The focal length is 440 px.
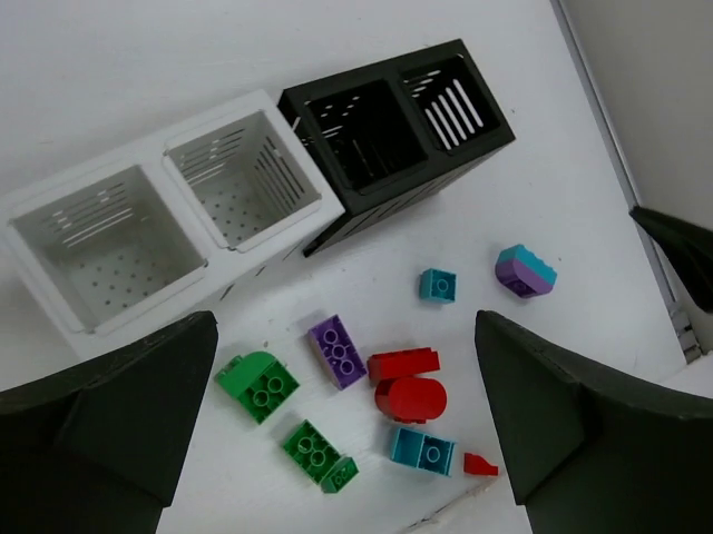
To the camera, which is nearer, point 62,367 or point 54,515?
point 54,515

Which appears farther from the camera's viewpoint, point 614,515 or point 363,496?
point 363,496

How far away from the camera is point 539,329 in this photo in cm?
52.7

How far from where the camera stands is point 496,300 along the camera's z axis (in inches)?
20.12

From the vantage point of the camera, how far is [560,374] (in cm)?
8.8

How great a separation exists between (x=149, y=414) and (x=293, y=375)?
0.30 meters

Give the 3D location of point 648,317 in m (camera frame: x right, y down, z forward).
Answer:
(0.407, 0.063, 0.608)

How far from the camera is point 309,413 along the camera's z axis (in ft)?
1.32

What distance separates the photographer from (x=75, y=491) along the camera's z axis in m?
0.08

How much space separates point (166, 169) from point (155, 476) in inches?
8.31

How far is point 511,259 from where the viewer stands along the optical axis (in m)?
0.50

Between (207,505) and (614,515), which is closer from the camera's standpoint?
(614,515)

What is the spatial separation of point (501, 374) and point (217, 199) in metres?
0.32

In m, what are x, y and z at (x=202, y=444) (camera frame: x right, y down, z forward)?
(-0.132, 0.143, 0.362)

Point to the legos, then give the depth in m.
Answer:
[407,396], 0.408 m

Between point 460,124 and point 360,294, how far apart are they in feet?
0.64

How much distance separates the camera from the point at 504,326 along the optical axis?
0.405ft

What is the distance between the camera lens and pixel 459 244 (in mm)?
508
